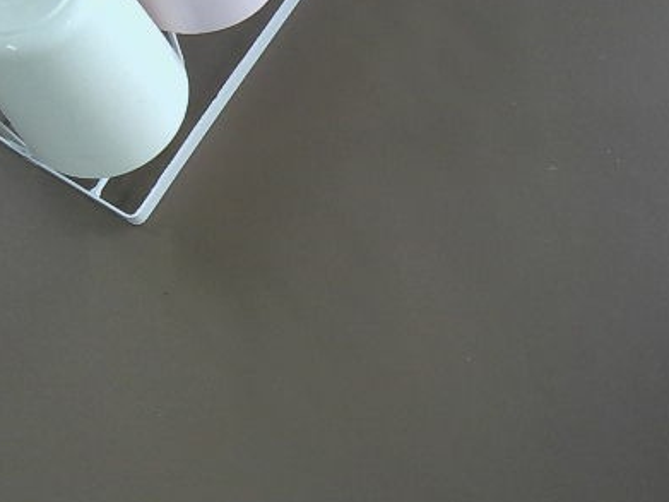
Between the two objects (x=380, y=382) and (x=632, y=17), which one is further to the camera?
(x=632, y=17)

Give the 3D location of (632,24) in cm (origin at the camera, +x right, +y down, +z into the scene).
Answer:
(16.6, -12.6, 44.2)

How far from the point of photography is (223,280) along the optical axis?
0.41 meters

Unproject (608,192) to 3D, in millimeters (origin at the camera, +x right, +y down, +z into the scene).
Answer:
(146, -31, 420)

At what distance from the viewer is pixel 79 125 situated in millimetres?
307

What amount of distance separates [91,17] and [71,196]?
0.17 metres

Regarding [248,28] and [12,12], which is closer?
[12,12]

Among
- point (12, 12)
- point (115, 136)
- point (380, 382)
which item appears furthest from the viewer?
point (380, 382)

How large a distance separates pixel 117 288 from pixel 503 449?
212 mm

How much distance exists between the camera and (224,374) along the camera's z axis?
15.81 inches

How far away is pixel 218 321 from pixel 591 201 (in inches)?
8.09

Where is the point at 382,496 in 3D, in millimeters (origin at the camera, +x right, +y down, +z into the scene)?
(23, 119, 387)

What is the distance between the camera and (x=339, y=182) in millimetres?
424

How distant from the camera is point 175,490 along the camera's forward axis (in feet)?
1.28

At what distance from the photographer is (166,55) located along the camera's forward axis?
0.33 meters

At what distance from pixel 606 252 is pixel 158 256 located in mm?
234

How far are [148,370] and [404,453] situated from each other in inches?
5.31

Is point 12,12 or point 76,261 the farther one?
point 76,261

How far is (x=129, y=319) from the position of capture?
0.41m

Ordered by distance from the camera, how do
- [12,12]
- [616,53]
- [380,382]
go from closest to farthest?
[12,12] < [380,382] < [616,53]

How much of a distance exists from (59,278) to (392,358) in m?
0.18

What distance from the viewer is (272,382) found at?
40.0cm

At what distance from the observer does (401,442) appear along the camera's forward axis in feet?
1.29
